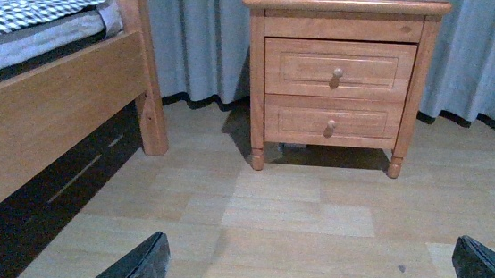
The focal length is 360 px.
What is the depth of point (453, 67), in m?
1.229
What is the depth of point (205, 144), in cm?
123.0
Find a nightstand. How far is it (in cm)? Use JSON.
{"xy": [340, 54], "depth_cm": 87.5}
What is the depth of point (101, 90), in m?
0.757
